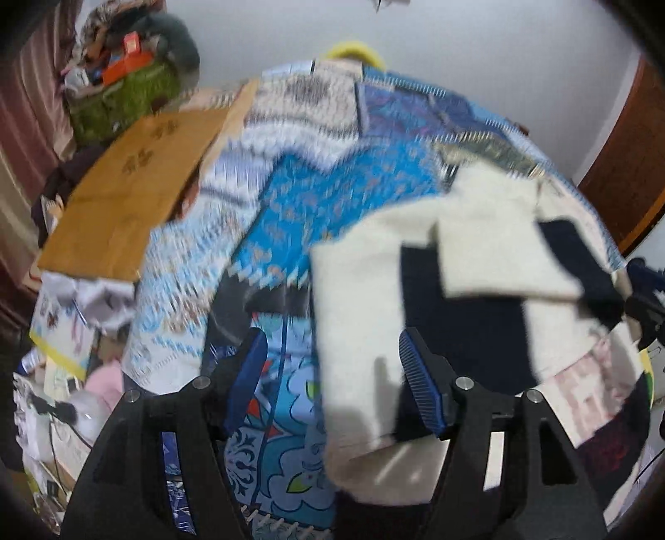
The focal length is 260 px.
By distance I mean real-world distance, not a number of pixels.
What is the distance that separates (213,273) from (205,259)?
0.063 feet

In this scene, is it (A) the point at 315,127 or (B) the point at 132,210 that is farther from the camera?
(A) the point at 315,127

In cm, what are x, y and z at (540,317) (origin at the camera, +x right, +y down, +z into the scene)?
(16.1, 3.8, 14.6)

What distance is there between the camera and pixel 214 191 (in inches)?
11.56

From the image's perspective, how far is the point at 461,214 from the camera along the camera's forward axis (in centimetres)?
21.5

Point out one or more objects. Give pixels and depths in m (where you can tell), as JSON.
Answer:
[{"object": "sweater", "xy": [373, 298], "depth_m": 0.184}, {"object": "brown cardboard sheet", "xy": [133, 187], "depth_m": 0.335}, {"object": "wooden door", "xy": [623, 166]}]

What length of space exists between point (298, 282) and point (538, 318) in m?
0.200

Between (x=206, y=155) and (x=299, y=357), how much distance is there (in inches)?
15.28

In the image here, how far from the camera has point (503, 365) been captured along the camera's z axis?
0.131m

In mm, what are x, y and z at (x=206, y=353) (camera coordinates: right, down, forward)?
(-102, 69, 180)

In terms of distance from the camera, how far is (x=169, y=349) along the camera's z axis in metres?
0.174

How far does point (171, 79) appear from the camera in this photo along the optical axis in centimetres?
88.5

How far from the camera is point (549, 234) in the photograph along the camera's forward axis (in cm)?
19.8

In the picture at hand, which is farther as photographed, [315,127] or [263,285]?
[315,127]

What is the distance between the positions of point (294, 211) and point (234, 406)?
0.753ft

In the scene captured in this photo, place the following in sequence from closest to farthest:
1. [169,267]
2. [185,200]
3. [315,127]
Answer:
[169,267] < [185,200] < [315,127]

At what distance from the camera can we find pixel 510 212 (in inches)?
8.73

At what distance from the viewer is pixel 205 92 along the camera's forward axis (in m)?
0.635
